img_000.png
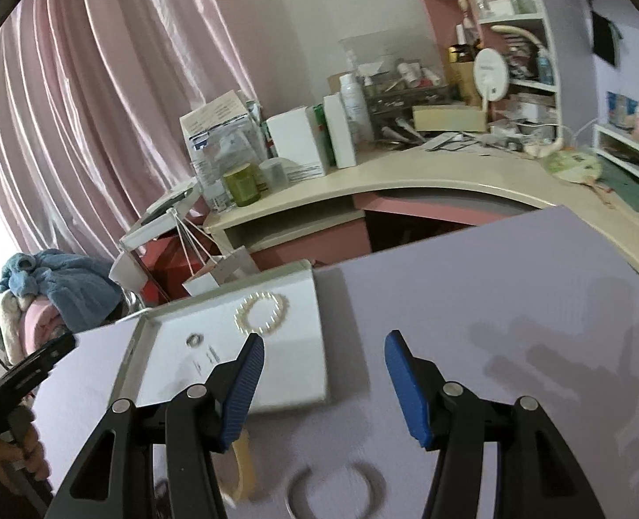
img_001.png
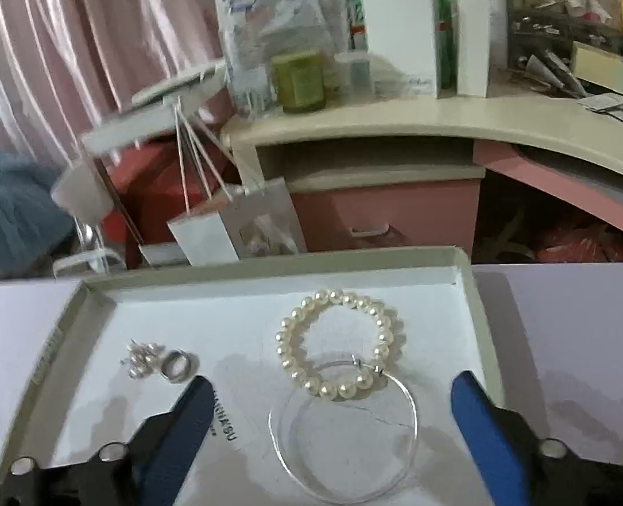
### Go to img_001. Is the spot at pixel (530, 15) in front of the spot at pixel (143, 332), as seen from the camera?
No

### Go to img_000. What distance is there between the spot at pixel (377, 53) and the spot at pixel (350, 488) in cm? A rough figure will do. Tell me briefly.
roughly 108 cm

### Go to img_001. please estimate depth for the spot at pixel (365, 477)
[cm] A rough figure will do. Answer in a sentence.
It's 14 cm away.

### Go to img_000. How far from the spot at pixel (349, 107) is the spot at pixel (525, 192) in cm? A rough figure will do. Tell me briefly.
Looks like 57 cm.

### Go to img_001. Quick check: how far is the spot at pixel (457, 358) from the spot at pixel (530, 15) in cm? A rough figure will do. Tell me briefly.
Straight line: 74 cm.

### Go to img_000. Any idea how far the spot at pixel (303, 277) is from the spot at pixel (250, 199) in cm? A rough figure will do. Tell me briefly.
40 cm

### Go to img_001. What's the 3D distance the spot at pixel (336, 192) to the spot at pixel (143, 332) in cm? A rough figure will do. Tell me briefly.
roughly 40 cm

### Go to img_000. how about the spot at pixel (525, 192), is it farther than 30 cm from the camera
Yes

